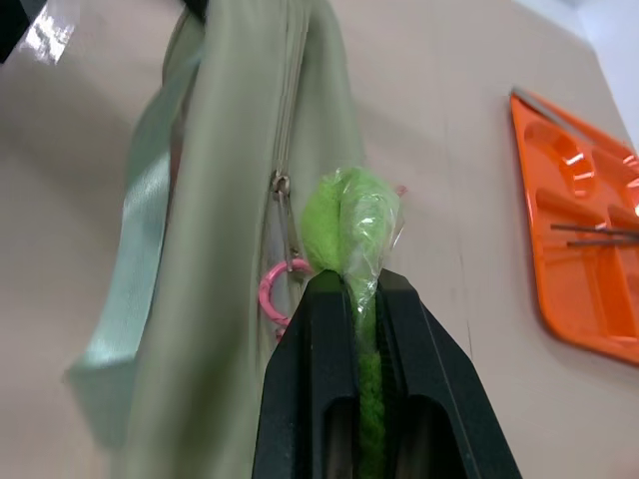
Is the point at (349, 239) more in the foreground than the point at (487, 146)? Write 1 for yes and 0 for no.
1
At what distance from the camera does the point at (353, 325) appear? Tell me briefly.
Roughly 7.9 centimeters.
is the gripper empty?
no, there's something between its jaws.
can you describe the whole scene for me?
a dark gripper is holding something fuzzy and bright green, partly wrapped in clear plastic, over a beige surface. next to it is a pale green zippered bag with a strap and a pink ring near the zipper pull. off to the right there's an orange tray with compartments and a few thin dark sticks in it.
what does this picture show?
a gripper's view of a fuzzy green item held above a table, with a light green zippered bag beside it and an orange compartment tray at the right.
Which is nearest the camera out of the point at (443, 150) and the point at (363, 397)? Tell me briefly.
It looks like the point at (363, 397) is nearer.
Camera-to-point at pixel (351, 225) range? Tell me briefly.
Somewhere near 9.4 centimeters.
